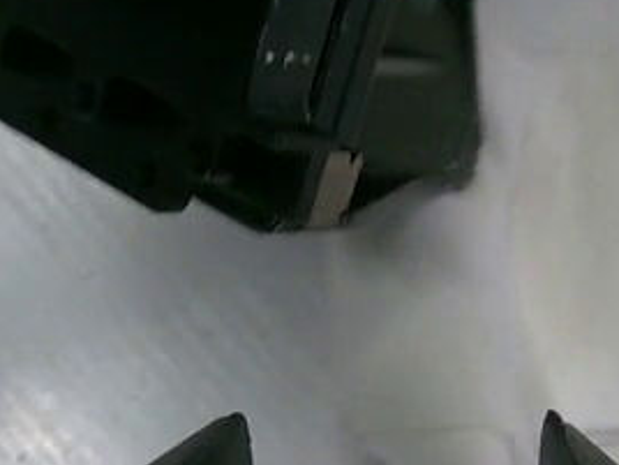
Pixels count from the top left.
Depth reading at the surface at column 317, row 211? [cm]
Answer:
approximately 10.4 cm
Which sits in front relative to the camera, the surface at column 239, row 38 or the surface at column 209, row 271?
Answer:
the surface at column 239, row 38
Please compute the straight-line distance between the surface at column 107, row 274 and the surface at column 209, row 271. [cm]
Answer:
approximately 2.3 cm
